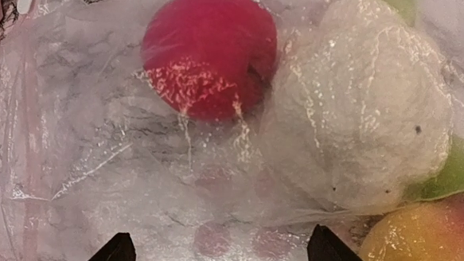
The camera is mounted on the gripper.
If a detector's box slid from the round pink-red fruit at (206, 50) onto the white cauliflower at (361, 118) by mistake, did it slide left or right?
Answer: right
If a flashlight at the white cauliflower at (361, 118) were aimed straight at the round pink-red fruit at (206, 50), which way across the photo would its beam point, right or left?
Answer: left
